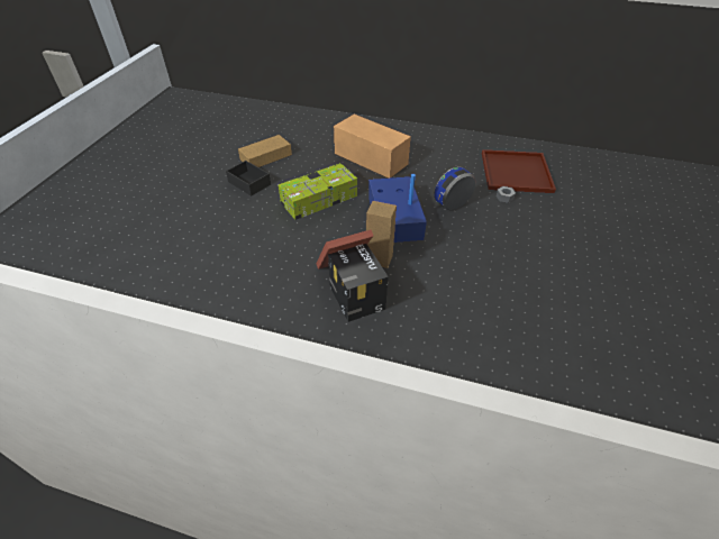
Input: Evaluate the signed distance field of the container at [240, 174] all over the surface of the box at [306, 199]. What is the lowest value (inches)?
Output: Around 2.6 inches.
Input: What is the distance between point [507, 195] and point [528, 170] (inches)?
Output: Around 5.6 inches.
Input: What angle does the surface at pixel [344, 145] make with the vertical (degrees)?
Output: Around 0 degrees.
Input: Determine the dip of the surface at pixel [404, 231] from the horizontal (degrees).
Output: Around 90 degrees.
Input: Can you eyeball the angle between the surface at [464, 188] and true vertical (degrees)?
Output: Around 0 degrees.
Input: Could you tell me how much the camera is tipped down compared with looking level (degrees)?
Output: Around 46 degrees.
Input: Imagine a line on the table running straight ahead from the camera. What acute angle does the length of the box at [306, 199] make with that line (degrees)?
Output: Around 57 degrees.
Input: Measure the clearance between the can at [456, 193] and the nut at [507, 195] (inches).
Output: Around 2.5 inches.
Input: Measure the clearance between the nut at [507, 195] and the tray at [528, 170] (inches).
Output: Around 0.3 inches.
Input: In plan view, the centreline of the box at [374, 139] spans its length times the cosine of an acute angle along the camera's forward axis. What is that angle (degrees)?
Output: Around 52 degrees.
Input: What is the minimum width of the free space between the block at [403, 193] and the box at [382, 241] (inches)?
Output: Around 1.0 inches.
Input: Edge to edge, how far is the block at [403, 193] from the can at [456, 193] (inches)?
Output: Around 1.5 inches.
